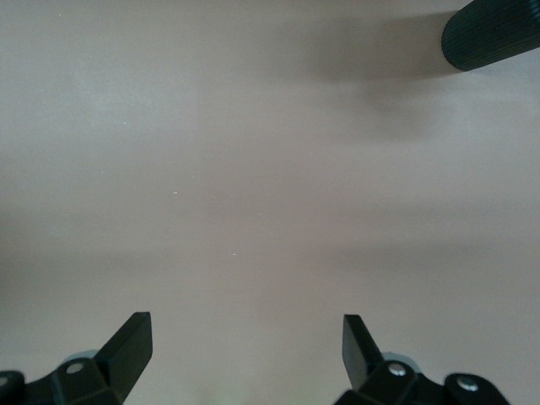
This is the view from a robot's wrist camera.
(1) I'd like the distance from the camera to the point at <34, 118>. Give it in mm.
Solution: about 550 millimetres
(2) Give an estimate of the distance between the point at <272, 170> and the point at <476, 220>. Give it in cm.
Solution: about 38.2 centimetres
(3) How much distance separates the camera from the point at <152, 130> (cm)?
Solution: about 55.6 centimetres
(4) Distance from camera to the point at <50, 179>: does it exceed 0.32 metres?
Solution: yes
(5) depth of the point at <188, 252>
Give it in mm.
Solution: about 599 millimetres
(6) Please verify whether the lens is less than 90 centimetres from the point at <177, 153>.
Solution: yes
